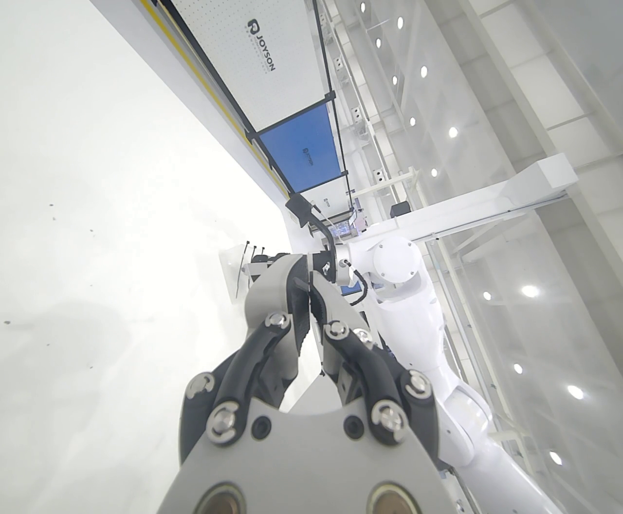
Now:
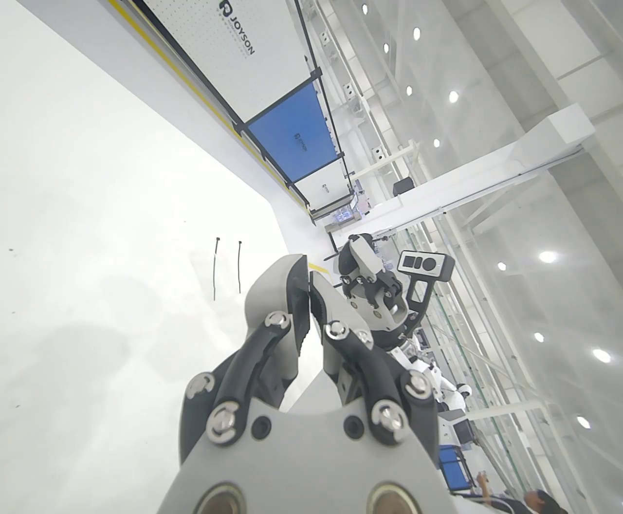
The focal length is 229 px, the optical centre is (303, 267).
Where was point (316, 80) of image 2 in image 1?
[330, 101]
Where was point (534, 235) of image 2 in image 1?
[519, 269]
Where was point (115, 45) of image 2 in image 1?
[145, 44]
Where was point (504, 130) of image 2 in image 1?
[497, 169]
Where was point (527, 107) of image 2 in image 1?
[519, 151]
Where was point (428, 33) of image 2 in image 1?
[434, 72]
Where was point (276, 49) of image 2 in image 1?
[295, 69]
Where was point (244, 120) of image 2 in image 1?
[256, 130]
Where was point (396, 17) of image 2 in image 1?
[407, 52]
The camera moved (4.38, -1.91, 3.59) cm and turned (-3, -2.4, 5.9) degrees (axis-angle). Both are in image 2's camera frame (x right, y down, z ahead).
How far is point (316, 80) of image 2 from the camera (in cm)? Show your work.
In image 1: (330, 101)
Lens distortion: small
Corrected for the turn = (330, 101) rotated by (3, 2.4, -5.9) degrees = (322, 79)
Parallax in x = 322 - 316 = 6 px, too small to triangulate
Estimated depth: about 175.2 cm
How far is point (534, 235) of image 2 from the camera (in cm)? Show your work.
In image 1: (519, 269)
Lens distortion: too large to triangulate
Estimated depth: about 257.3 cm
